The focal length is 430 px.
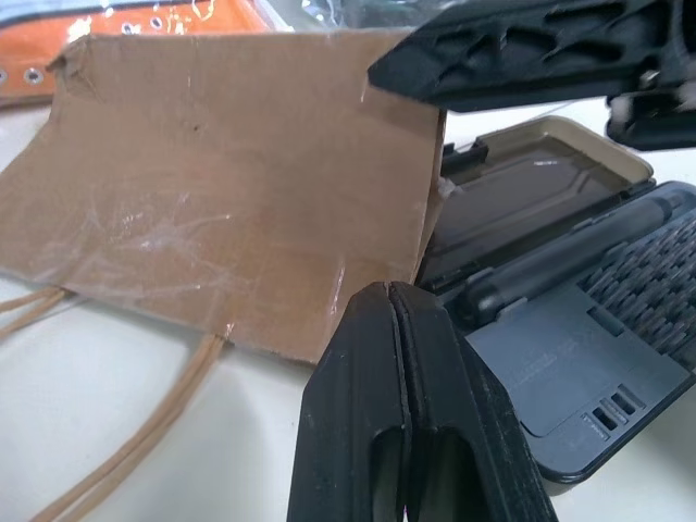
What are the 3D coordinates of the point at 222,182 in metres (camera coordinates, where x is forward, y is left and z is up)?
(0.179, 0.052, 0.034)

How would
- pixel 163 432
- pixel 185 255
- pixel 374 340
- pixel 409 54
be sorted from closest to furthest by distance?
pixel 374 340 < pixel 409 54 < pixel 163 432 < pixel 185 255

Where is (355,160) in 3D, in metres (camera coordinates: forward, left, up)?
(0.159, -0.003, 0.038)

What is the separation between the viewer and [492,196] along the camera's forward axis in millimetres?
249

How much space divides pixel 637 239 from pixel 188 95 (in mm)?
216

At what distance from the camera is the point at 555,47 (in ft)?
0.342

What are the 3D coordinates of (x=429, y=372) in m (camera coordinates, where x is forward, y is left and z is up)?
(0.064, -0.012, -0.016)

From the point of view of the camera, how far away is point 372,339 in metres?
0.069

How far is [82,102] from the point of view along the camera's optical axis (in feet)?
0.690

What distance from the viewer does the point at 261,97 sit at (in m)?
0.172

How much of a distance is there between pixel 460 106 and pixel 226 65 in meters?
0.106

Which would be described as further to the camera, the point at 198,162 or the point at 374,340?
the point at 198,162

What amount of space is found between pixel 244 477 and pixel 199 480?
14 millimetres

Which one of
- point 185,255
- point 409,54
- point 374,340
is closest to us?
point 374,340

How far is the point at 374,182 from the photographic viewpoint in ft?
0.525

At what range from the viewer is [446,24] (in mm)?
113

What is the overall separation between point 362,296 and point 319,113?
0.100 m

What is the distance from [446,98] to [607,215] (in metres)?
0.135

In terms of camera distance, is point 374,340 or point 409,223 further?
point 409,223

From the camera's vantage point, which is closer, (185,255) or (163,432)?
(163,432)

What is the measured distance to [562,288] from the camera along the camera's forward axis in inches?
7.05

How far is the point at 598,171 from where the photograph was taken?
26.8 cm

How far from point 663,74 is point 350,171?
9.5 cm
